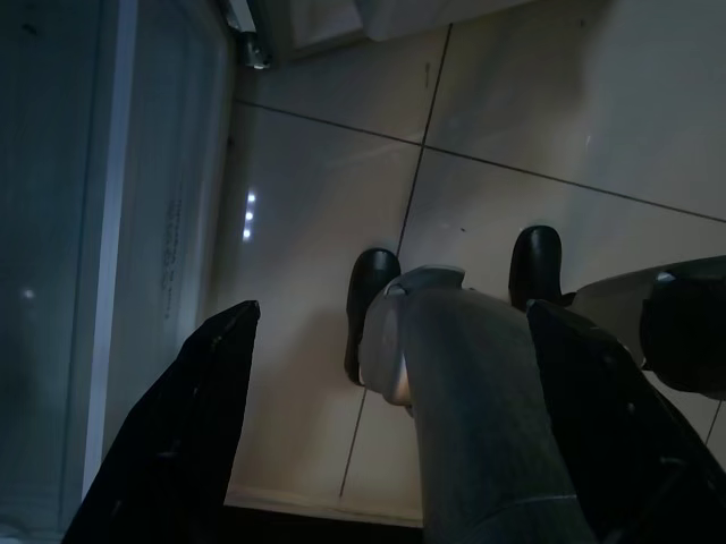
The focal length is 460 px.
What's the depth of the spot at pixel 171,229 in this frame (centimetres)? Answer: 42.3 cm from the camera.
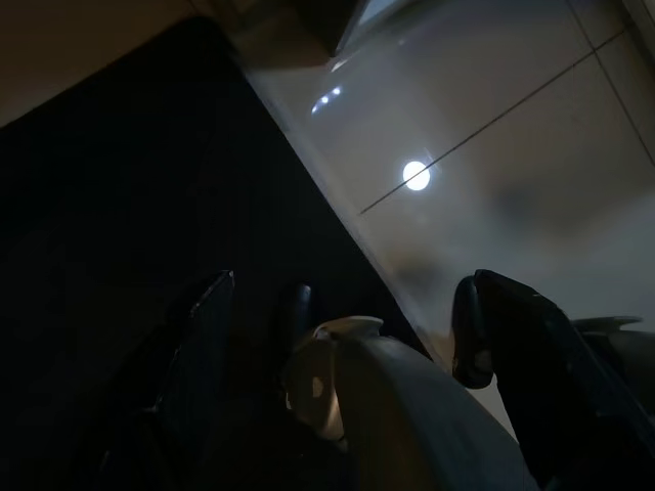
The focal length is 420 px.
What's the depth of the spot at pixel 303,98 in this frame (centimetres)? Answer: 69.9 cm from the camera.
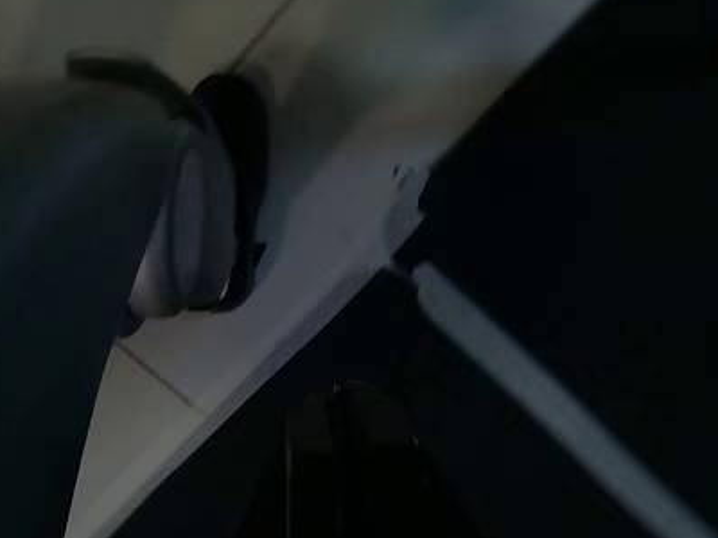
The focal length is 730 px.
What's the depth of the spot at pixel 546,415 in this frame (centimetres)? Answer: 63.2 cm from the camera.
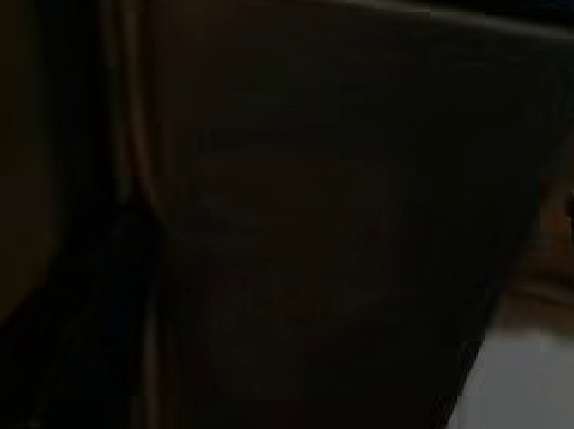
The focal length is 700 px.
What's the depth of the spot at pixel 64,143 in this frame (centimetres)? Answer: 9.5 cm from the camera.
